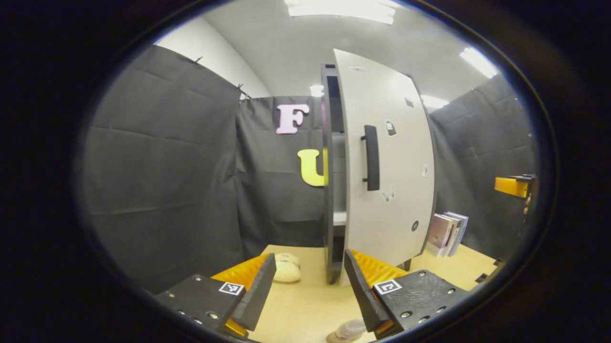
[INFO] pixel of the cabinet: (329, 190)
